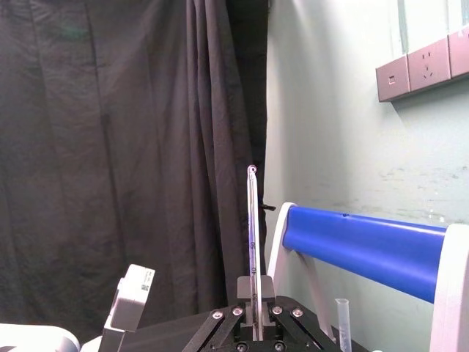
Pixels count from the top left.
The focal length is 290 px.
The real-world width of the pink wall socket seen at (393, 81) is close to eight centimetres.
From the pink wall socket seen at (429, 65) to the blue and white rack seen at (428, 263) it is fifty-one centimetres.
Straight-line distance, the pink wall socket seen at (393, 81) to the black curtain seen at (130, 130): eighty-seven centimetres.
